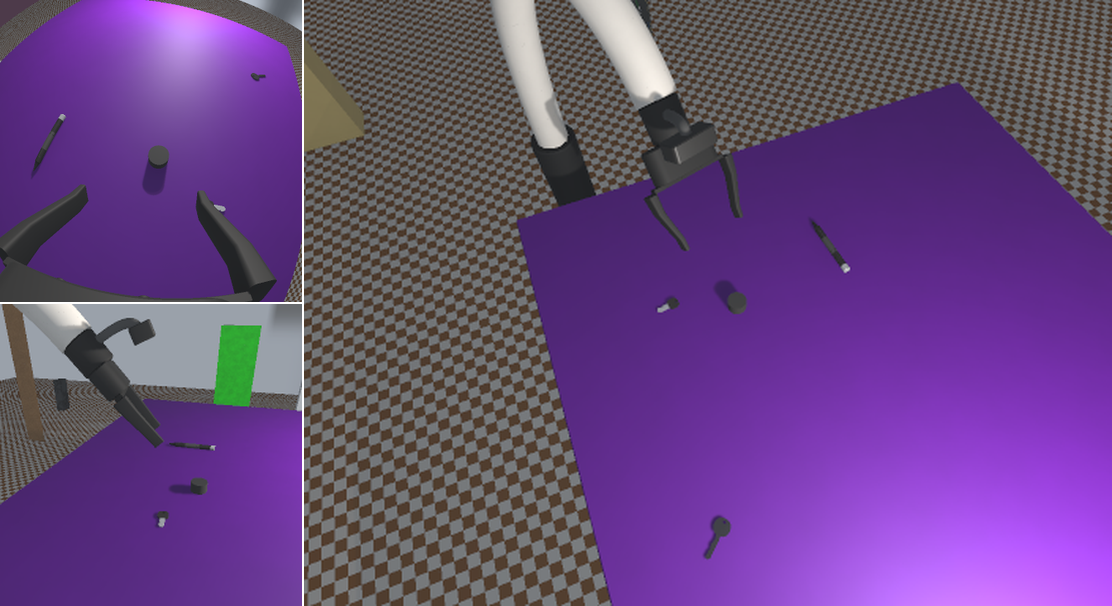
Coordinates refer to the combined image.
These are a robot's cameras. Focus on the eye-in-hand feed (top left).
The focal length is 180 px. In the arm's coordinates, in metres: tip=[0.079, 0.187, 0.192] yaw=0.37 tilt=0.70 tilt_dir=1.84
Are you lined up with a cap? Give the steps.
Cap: at (157, 156)
Where the gripper would land if lowered vertically: (144, 208)
Offset right in the image ≈ 0.016 m
Offset up in the image ≈ 0.074 m
Image right, in the arm's axes = (cos(yaw), sin(yaw)) = (cos(0.37), sin(0.37)) = (0.932, 0.362)
Image up, in the arm's axes = (-sin(yaw), cos(yaw)) = (-0.362, 0.932)
Move = offset right × image right + offset up × image up = 0.016 × (0.932, 0.362) + 0.074 × (-0.362, 0.932) = (-0.012, 0.075) m
Target = tip + move = (0.079, 0.187) + (-0.012, 0.075) = (0.067, 0.262) m
Length of the move = √((-0.012)² + 0.075²) = 0.076 m
Lined up (within 0.02 m)? 0.076 ≥ 0.02, so no
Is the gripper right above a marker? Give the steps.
Marker: at (49, 140)
Where the gripper would land if lowered vertically: (144, 208)
Offset right in the image ≈ -0.175 m
Offset up in the image ≈ 0.093 m
Image right, in the arm's axes = (cos(yaw), sin(yaw)) = (cos(0.37), sin(0.37)) = (0.932, 0.362)
Image up, in the arm's axes = (-sin(yaw), cos(yaw)) = (-0.362, 0.932)
Move = offset right × image right + offset up × image up = -0.175 × (0.932, 0.362) + 0.093 × (-0.362, 0.932) = (-0.197, 0.023) m
Target = tip + move = (0.079, 0.187) + (-0.197, 0.023) = (-0.118, 0.210) m
Length of the move = √((-0.197)² + 0.023²) = 0.198 m
Lined up (within 0.02 m)? 0.198 ≥ 0.02, so no
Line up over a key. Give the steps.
Key: at (256, 76)
Where the gripper would land if lowered vertically: (144, 208)
Offset right in the image ≈ 0.250 m
Offset up in the image ≈ 0.315 m
Image right, in the arm's axes = (cos(yaw), sin(yaw)) = (cos(0.37), sin(0.37)) = (0.932, 0.362)
Image up, in the arm's axes = (-sin(yaw), cos(yaw)) = (-0.362, 0.932)
Move = offset right × image right + offset up × image up = 0.250 × (0.932, 0.362) + 0.315 × (-0.362, 0.932) = (0.119, 0.384) m
Target = tip + move = (0.079, 0.187) + (0.119, 0.384) = (0.198, 0.571) m
Length of the move = √(0.119² + 0.384²) = 0.402 m
Lined up already (within 0.02 m)? 0.402 ≥ 0.02, so no
